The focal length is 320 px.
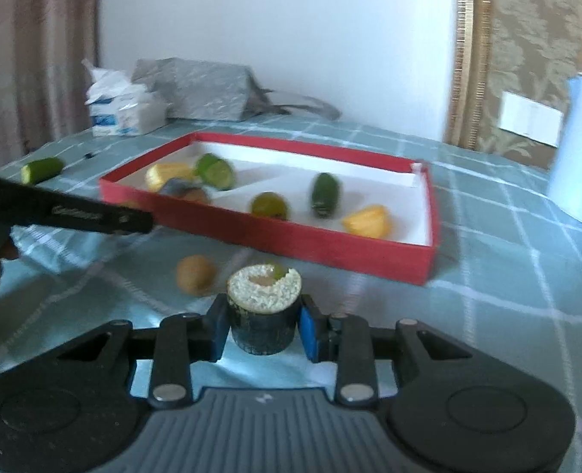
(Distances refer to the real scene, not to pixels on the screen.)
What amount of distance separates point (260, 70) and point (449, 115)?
530 millimetres

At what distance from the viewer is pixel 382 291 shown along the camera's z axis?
0.22 meters

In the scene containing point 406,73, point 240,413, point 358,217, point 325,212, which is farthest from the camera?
point 406,73

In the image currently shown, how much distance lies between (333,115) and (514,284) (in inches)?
21.25

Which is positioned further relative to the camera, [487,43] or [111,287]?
[487,43]

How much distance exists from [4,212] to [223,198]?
22.4cm

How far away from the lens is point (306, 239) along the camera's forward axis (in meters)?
0.23

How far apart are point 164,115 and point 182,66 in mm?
115

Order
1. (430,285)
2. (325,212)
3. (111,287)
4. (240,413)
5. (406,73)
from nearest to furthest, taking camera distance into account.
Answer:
(240,413)
(111,287)
(430,285)
(325,212)
(406,73)

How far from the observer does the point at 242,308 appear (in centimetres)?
12.0

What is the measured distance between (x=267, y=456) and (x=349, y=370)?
3.2 centimetres

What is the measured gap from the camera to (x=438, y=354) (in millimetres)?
76

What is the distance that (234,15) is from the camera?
75.8 cm

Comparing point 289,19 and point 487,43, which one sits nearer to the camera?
point 487,43

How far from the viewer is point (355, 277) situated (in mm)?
234

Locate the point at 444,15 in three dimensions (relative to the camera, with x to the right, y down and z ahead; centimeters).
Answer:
(39.8, -53.7, 58.4)

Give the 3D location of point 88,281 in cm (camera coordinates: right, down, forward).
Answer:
(-15.0, 3.5, 20.2)

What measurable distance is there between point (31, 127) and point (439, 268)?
4.082 feet

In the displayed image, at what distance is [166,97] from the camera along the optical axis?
59.5cm

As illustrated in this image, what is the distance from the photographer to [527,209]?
1.188 ft

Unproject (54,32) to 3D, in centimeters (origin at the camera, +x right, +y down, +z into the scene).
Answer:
(-81.5, -71.6, 71.6)

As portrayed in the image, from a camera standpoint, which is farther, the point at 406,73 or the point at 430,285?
the point at 406,73

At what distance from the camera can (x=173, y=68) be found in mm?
579
